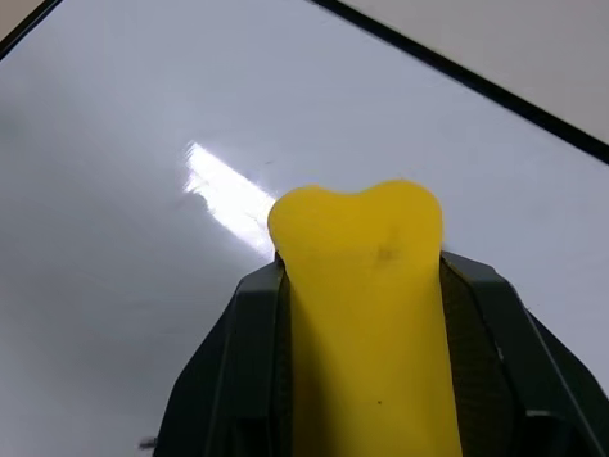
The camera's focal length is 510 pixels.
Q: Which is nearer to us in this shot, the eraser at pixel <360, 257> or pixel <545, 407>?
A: That would be pixel <545, 407>.
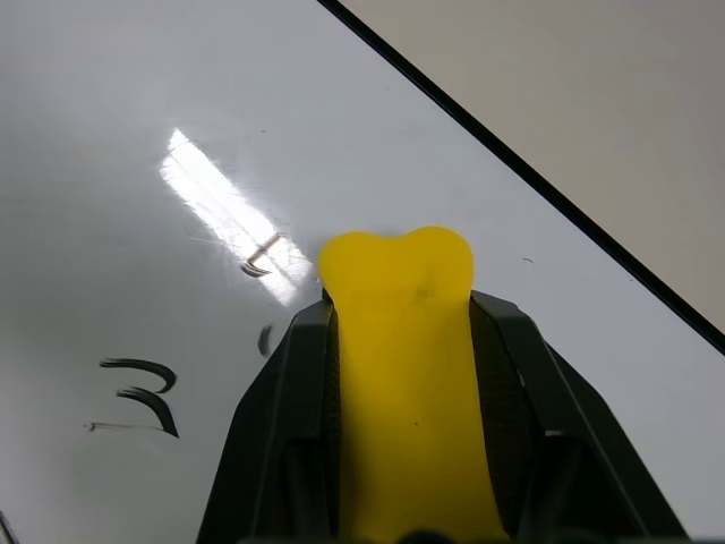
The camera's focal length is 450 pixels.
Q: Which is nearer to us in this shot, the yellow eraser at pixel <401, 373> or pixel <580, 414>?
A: That would be pixel <580, 414>.
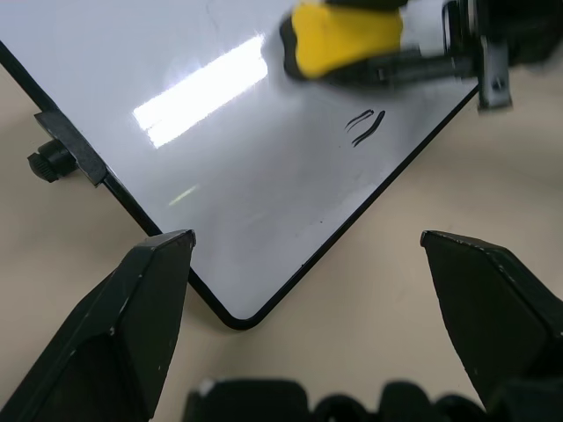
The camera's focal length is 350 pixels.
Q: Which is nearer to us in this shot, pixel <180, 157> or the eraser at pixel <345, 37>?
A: That would be pixel <180, 157>.
